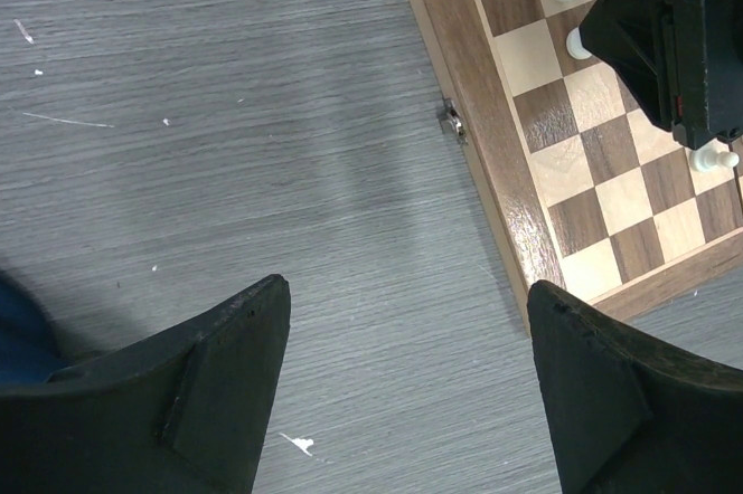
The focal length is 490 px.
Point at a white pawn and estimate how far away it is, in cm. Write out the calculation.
Position in the image: (713, 158)
Edge pixels: (689, 161), (736, 153)
Apparent span = sqrt((736 - 689)^2 + (161 - 153)^2) = 48 px
Physical span ≈ 2.4 cm
Depth = focal length * physical span / apparent span = 490 * 2.4 / 48 = 24.5 cm
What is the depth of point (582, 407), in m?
0.100
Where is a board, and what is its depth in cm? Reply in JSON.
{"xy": [623, 226], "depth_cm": 27.2}
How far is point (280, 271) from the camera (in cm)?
25.7
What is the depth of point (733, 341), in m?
0.339
